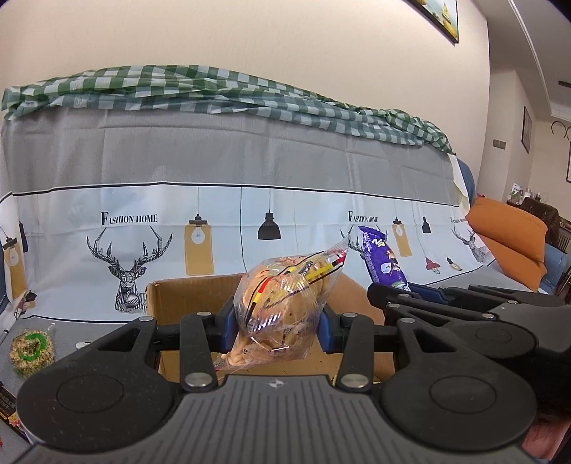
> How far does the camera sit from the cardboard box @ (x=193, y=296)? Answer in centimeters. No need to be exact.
33 cm.
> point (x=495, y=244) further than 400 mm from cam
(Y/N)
Y.
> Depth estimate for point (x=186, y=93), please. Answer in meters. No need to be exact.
0.49 m.
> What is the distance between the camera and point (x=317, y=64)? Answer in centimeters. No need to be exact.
76 cm.
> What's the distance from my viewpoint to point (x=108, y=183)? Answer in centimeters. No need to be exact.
46 cm.
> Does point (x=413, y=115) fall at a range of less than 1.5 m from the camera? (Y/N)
Y.
